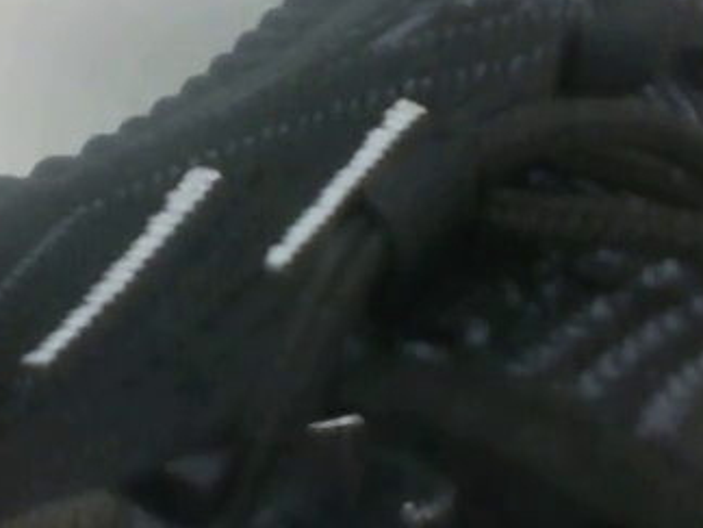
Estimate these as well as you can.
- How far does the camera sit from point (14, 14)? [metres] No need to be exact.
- 0.21 metres
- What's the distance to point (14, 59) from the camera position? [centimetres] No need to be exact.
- 21 centimetres
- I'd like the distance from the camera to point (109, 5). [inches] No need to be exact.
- 8 inches
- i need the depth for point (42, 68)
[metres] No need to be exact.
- 0.21 metres
